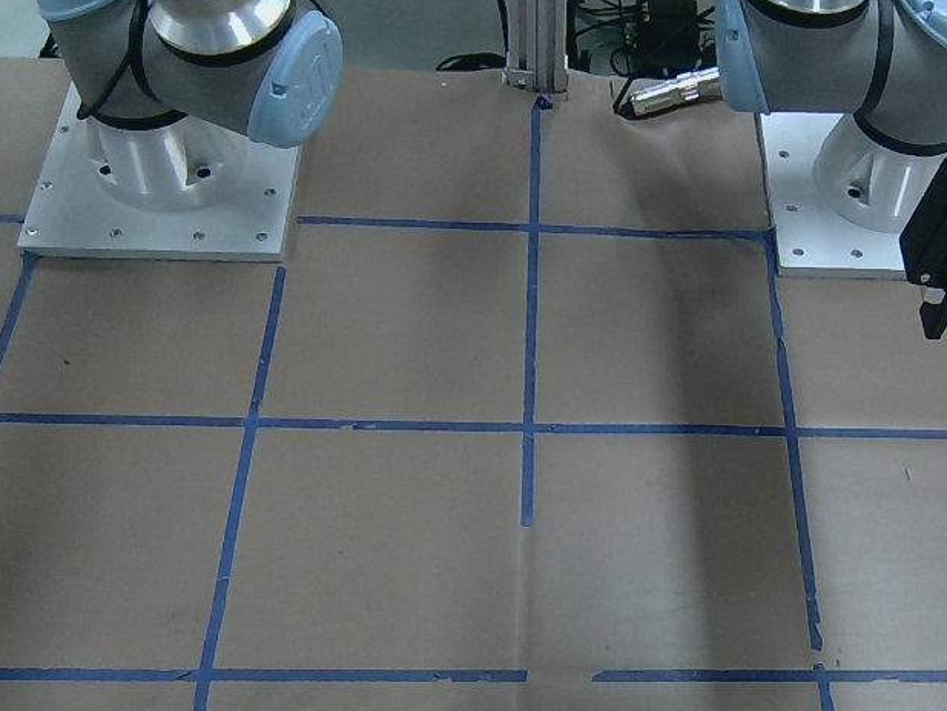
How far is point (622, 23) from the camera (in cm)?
223.1
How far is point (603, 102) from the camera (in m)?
1.191
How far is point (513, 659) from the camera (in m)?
0.860
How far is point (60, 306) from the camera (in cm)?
101.9
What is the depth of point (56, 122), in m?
1.132
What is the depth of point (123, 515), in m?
0.906
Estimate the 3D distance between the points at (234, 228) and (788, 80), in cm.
54.8
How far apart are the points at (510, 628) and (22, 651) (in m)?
0.383
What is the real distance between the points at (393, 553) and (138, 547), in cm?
21.3
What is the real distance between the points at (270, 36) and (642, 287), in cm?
39.7
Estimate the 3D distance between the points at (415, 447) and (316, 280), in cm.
22.2
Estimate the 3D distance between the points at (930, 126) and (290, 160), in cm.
63.9
